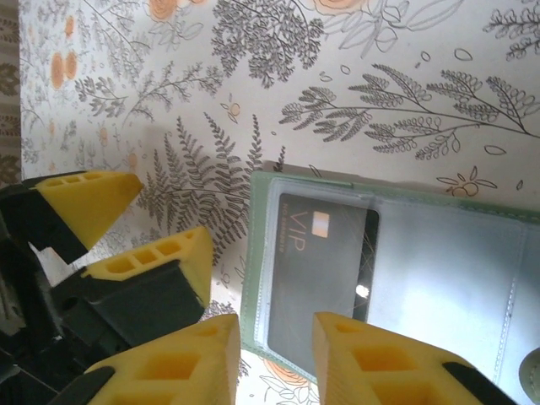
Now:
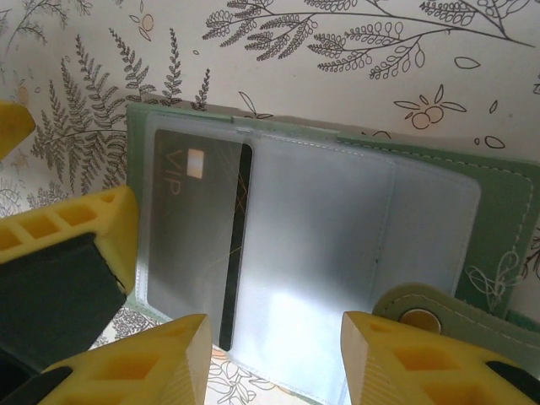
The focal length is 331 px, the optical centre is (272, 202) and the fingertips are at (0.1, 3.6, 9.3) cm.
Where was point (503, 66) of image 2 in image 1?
[525, 154]
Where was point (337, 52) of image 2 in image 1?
[388, 138]
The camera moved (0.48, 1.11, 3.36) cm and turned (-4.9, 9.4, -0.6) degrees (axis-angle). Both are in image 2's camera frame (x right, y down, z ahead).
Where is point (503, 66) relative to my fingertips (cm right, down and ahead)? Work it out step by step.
Same point in image 1: (525, 154)
Lens distortion: small
Without the rotation = (525, 154) rotated by (4.9, -9.4, 0.6) degrees = (451, 133)
Shift in y = 133 - 66 = 67 px
Pixels from centre = 133 - 202 = -69 px
Depth = (focal length · move down - pixels from centre · move ahead) / shift = (331 · 1.11 - (-69) · 3.36) / 67 = (367.41 - (-231.84)) / 67 = 599.25 / 67 = 8.9 cm
Right of the camera = (x - centre x) · depth / focal length = (503 - 272) · 8.9 / 331 = 6.2 cm
Down from the camera = (y - centre y) · depth / focal length = (66 - 202) · 8.9 / 331 = -3.7 cm
Offset = (right, down, depth) - fingertips = (6.2, -3.7, 8.9) - (0.1, 3.6, 9.3) = (6.1, -7.3, -0.4) cm
If I closed now, would that point be between the fingertips? no
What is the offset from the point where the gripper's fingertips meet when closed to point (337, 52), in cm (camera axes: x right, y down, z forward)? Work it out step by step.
Same point in image 1: (388, 138)
Lens distortion: small
Without the rotation = (388, 138) rotated by (4.9, -9.4, 0.6) degrees = (332, 112)
Shift in y = 112 - 52 = 60 px
Pixels from centre = 112 - 202 = -90 px
Depth = (focal length · move down - pixels from centre · move ahead) / shift = (331 · 1.11 - (-90) · 3.36) / 60 = (367.41 - (-302.4)) / 60 = 669.81 / 60 = 11.2 cm
Right of the camera = (x - centre x) · depth / focal length = (337 - 272) · 11.2 / 331 = 2.2 cm
Down from the camera = (y - centre y) · depth / focal length = (52 - 202) · 11.2 / 331 = -5.1 cm
Offset = (right, down, depth) - fingertips = (2.2, -5.1, 11.2) - (0.1, 3.6, 9.3) = (2.1, -8.7, 1.9) cm
If I closed now, would that point be between the fingertips? no
